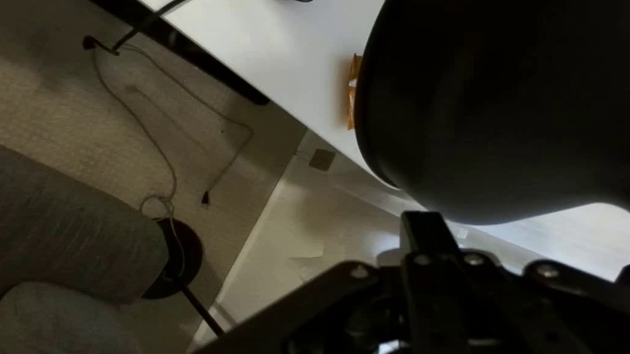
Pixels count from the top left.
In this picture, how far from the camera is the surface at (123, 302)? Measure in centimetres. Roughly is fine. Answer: 104 centimetres
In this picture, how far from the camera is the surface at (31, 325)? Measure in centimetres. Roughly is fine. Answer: 83 centimetres
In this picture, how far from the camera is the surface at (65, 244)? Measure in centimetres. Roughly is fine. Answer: 94 centimetres
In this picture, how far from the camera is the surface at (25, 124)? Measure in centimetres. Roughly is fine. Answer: 127 centimetres
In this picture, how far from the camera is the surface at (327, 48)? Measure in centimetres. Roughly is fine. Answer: 80 centimetres
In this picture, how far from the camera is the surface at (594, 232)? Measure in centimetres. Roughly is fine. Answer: 72 centimetres
